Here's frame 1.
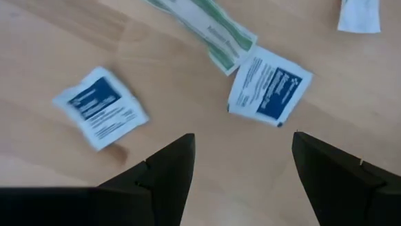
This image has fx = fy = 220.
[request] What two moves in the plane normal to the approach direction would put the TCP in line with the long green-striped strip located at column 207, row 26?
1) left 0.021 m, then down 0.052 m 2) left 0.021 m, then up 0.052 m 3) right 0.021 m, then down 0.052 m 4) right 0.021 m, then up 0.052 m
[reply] 2)
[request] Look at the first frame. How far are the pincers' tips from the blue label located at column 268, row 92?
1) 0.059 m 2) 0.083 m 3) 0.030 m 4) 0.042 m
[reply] 1)
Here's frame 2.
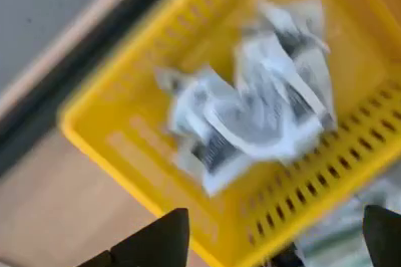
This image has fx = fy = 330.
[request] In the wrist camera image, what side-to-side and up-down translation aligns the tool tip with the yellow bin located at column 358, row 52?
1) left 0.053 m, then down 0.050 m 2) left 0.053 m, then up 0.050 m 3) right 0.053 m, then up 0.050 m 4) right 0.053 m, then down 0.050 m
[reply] 3)
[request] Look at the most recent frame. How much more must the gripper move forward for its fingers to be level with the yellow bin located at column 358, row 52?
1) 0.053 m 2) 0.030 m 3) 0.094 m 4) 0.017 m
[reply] 3)
